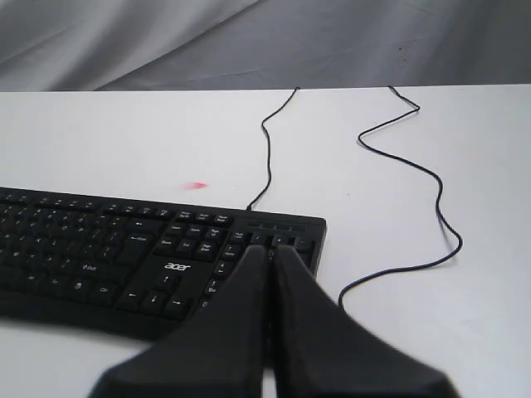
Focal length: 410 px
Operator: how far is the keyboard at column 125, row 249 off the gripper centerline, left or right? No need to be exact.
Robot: left: 12 centimetres
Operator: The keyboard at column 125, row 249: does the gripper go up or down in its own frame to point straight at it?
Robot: down
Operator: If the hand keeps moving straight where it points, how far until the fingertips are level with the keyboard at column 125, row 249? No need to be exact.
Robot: about 22 centimetres
